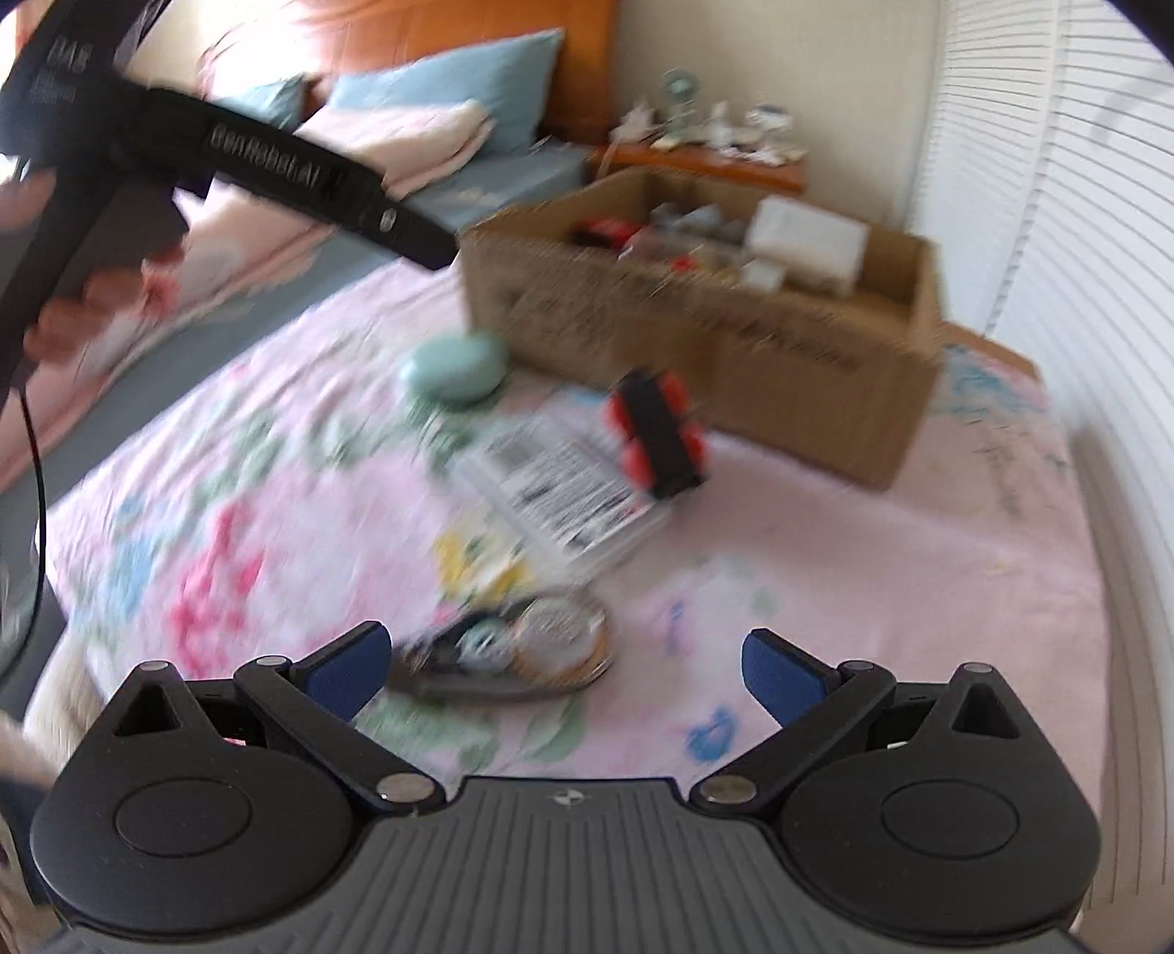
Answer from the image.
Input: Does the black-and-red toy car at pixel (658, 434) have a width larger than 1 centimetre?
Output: Yes
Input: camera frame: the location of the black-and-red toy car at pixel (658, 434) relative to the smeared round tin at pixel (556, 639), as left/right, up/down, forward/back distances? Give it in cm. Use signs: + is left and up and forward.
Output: [-3.8, 7.2, 2.3]
